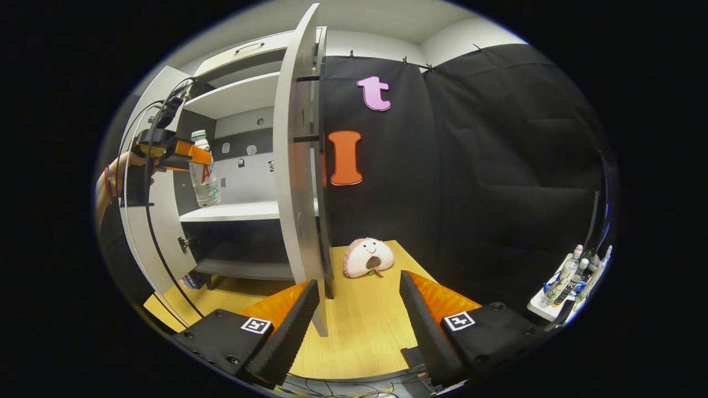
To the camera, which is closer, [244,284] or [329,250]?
[329,250]

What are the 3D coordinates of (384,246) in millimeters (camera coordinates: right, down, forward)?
(125, 204, 719)

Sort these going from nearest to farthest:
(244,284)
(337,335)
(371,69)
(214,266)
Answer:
1. (337,335)
2. (214,266)
3. (244,284)
4. (371,69)

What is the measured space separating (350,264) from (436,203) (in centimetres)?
70.3

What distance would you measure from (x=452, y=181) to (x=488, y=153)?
0.299 meters

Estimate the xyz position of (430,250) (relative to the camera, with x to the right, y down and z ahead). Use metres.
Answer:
(0.510, 0.359, 1.090)

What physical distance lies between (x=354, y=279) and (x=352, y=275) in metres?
0.026

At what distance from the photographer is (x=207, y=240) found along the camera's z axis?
0.537 meters

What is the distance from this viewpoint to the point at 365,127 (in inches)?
35.26

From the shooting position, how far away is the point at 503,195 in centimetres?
64.7

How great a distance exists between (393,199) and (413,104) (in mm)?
696

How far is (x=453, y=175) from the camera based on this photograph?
2.992 feet

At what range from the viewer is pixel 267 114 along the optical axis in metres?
0.612

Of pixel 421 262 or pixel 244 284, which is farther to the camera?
pixel 421 262

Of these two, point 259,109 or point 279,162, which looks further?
point 259,109

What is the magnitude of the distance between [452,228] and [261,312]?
1.104 meters

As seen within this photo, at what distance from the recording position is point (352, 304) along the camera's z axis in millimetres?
501

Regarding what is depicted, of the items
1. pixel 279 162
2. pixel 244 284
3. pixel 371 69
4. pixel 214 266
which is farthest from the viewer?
pixel 371 69

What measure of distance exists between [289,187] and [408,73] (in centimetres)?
128.1

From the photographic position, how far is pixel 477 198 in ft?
2.598

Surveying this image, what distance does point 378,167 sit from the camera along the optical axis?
0.946 m

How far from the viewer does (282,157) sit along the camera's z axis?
166 millimetres

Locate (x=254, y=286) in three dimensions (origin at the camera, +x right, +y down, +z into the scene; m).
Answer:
(-0.402, 0.376, 0.556)
